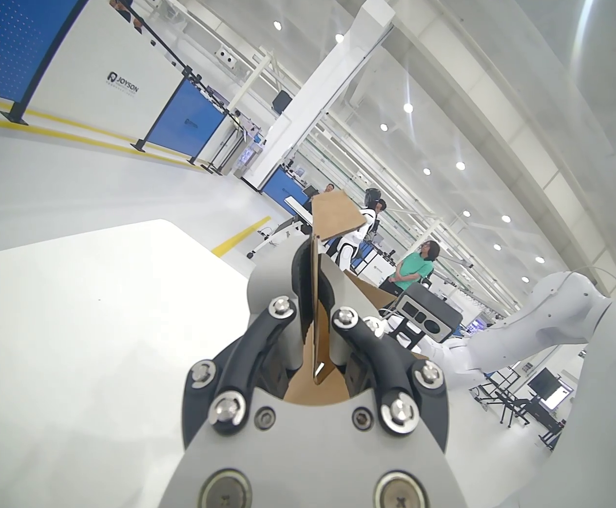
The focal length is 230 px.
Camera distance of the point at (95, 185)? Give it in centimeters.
The depth is 168.3 centimeters.
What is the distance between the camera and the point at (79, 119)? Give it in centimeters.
Roughly 196.1 centimeters from the viewpoint.
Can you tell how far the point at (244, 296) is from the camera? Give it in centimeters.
About 60.5 centimeters from the camera.
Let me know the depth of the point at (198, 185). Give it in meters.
It's 3.363 meters away.
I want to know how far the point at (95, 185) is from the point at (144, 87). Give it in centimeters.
About 128.9 centimeters.
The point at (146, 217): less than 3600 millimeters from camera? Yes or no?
yes
